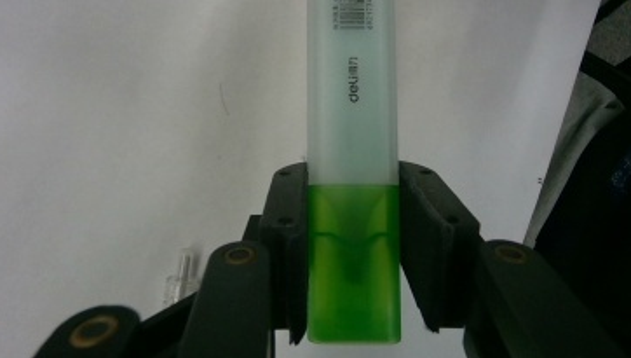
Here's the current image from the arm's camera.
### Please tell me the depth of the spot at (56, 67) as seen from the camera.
Approximately 6.2 inches.

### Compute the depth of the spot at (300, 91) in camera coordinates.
Approximately 6.7 inches.

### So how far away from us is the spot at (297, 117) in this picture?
Approximately 6.7 inches.

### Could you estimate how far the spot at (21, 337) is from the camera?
Approximately 5.9 inches.

